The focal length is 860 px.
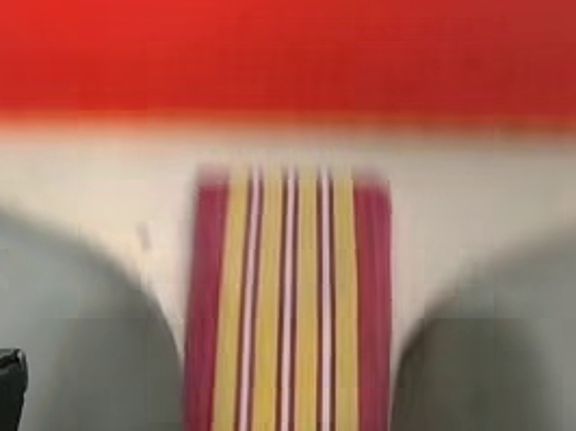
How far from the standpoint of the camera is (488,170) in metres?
0.124

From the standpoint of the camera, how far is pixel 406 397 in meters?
0.114

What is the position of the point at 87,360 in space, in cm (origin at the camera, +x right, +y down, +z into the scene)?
(-2.8, 2.0, 11.5)

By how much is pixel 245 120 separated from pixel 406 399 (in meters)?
0.045

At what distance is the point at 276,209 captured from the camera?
0.117m

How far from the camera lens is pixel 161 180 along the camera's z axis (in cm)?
12.1

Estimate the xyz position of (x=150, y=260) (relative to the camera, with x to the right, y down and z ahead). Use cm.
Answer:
(-1.9, 0.6, 11.6)

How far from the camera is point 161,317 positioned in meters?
0.114

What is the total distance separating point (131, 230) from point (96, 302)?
0.011 metres

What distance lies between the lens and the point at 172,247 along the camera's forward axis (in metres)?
0.118

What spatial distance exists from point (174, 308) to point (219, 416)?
1.6 cm

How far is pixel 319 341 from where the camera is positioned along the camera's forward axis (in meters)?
0.109

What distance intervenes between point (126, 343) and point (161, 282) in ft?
0.033

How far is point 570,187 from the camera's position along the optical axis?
0.410ft

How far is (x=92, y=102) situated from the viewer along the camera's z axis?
12.5 cm

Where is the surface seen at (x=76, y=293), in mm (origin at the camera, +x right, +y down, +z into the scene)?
(-30, 11, 119)
